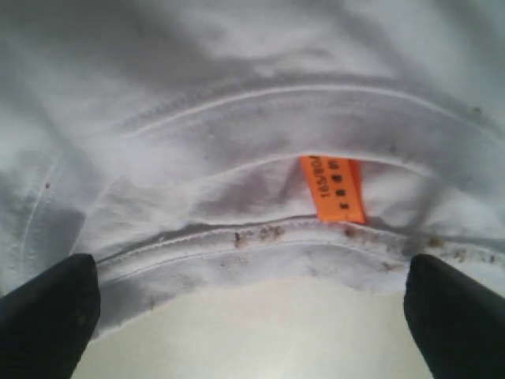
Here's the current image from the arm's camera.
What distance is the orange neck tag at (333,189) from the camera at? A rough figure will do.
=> 0.12 m.
